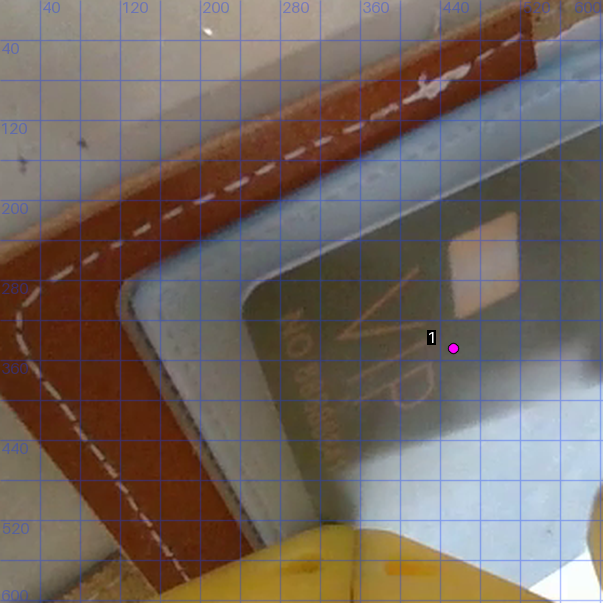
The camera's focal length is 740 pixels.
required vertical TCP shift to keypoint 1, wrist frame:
3.1 centimetres up.
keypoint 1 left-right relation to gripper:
Right.
